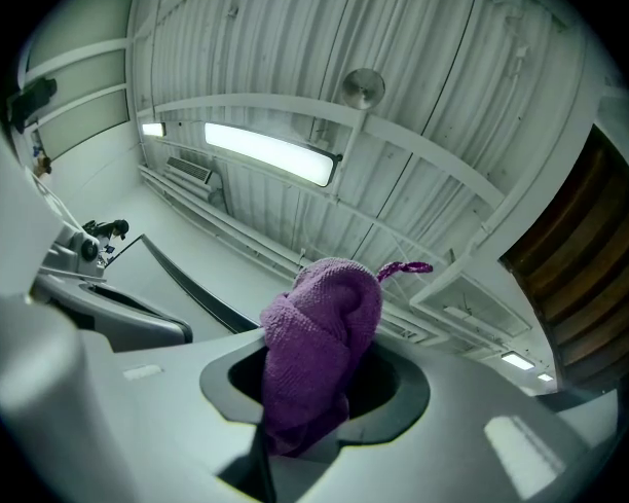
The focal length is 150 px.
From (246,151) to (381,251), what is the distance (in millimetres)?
1387

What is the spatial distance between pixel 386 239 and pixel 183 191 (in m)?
2.642

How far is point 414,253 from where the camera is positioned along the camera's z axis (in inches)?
47.93

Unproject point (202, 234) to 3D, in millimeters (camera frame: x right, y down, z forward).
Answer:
(-1625, -254, 1974)

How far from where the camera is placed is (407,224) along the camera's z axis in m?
1.106

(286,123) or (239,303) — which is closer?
(286,123)

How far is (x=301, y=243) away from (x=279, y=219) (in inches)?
15.06

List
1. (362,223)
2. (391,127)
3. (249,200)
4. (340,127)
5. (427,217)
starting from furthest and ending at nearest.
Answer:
(249,200) → (362,223) → (427,217) → (340,127) → (391,127)

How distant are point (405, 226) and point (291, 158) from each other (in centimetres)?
98.4

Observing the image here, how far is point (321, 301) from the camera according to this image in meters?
0.065

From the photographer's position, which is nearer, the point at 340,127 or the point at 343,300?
the point at 343,300

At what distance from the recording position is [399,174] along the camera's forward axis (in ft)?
3.024

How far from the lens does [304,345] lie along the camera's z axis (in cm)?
5.8

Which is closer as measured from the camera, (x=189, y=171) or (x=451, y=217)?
(x=451, y=217)

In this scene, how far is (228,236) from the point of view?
196.5 centimetres

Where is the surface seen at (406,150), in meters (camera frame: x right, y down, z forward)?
(0.591, -0.651, 0.807)

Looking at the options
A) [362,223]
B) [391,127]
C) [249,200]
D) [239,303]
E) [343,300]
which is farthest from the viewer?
[249,200]

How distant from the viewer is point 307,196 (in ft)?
4.506

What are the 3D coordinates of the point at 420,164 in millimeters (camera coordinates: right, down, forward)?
(694, -572, 814)

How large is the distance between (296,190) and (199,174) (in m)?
1.305

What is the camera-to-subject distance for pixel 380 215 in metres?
1.166

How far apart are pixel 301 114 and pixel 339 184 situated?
2.097 feet

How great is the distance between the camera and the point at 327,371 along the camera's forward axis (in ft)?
0.192
